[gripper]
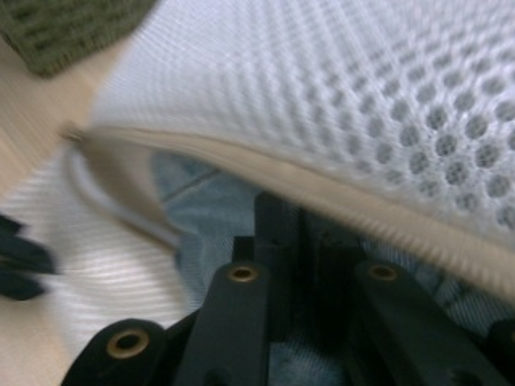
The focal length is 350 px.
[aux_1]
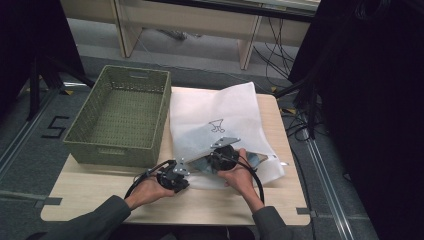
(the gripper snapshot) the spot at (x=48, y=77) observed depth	8 inches
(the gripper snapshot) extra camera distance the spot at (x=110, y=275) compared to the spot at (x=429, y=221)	3 inches
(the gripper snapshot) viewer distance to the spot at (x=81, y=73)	8 inches
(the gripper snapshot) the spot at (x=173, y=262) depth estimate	5 inches
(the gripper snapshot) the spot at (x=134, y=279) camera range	6 inches
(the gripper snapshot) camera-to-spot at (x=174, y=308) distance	5 inches
